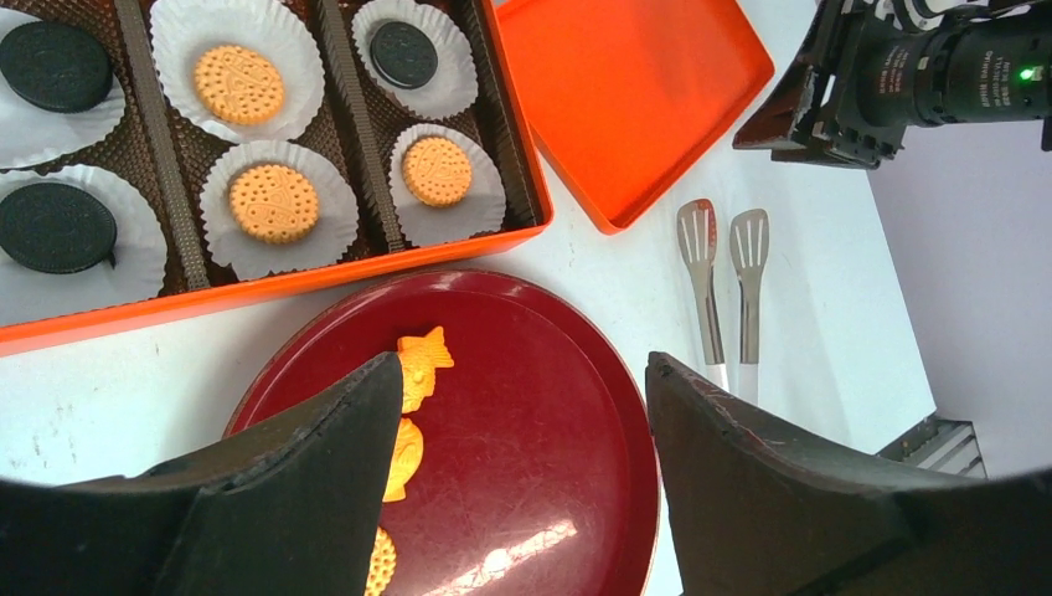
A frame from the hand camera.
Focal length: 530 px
Where the tan cookie at (238, 86) currently is, that's where the orange plastic lid at (640, 73) should go; what's the move in the camera's left/right, up/down and forward/back directions? [centimetres] Positive means right and down and forward. Format: JSON
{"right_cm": -27.9, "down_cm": 8.7, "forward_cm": -18.8}
Which direction, right or left, gets the orange box at (31, 335) over to the tan cookie at (238, 86)? Format: JSON
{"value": "right"}
Based on the image, is the round cookie at (436, 167) less than 8 centimetres across? Format: JSON
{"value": true}
